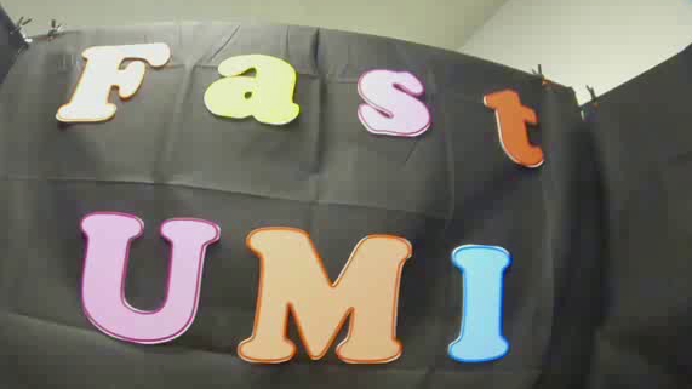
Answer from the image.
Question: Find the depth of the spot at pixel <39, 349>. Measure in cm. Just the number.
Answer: 49.3

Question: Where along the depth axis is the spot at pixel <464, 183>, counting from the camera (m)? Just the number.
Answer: 0.894

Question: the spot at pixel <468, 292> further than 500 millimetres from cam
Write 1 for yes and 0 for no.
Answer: 1

